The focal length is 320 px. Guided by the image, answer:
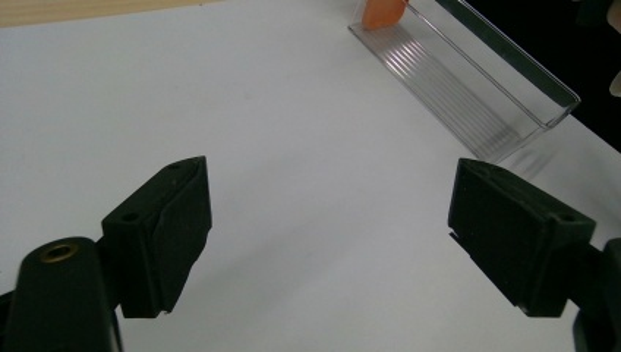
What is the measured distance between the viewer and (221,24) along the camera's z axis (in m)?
0.352

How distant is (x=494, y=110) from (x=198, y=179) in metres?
0.432

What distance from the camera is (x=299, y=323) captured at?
0.696 feet

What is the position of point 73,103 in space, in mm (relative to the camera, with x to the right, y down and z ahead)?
(-188, -58, 250)

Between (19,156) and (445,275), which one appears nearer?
(19,156)

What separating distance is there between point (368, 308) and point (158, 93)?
248 mm

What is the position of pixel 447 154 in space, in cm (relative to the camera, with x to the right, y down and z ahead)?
(14.8, -2.3, 34.4)

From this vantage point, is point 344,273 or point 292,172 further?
point 292,172

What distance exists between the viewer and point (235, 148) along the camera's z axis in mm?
271

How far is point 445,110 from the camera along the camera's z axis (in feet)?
1.256

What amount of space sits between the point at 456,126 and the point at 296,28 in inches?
8.83

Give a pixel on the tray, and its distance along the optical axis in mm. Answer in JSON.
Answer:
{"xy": [467, 81], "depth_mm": 431}

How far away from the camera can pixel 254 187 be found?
0.257 metres

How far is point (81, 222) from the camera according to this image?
20.7 centimetres

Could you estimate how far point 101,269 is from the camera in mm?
62

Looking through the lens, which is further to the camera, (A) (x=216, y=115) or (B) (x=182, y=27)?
(B) (x=182, y=27)

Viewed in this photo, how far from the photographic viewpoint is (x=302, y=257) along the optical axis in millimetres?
237

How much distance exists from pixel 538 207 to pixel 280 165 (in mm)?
220
